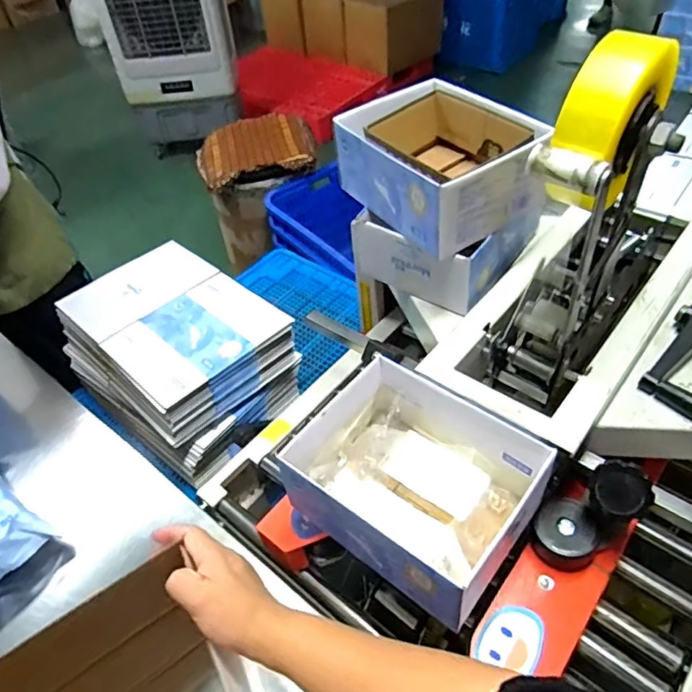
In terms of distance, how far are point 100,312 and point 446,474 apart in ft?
2.59

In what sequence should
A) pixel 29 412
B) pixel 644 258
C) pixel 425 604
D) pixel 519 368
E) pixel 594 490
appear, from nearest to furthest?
pixel 425 604
pixel 594 490
pixel 519 368
pixel 644 258
pixel 29 412

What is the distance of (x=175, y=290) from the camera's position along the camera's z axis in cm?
116.5

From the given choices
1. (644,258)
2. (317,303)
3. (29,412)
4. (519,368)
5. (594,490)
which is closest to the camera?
(594,490)

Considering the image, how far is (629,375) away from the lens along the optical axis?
0.70 meters

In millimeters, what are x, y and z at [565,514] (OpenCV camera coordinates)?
(270, 208, 669)

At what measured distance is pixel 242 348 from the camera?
104.4 centimetres

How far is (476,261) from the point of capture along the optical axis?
2.423ft

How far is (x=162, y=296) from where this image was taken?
3.793ft

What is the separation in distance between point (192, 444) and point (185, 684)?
18.30 inches

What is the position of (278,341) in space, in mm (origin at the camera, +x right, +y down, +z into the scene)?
(-136, -9, 1097)

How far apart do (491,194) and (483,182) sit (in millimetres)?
30

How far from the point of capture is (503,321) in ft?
2.47

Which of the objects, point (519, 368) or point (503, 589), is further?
point (519, 368)

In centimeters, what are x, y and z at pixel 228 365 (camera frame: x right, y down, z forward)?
(-22.1, 3.7, 102.6)

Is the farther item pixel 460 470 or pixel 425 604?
pixel 460 470

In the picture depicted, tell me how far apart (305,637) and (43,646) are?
211 mm

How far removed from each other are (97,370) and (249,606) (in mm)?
874

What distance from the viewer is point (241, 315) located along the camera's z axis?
3.612ft

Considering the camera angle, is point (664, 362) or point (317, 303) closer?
point (664, 362)

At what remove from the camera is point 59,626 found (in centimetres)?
44.0

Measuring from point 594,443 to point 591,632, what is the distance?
234mm

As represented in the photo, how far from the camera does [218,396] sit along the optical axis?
104.0cm
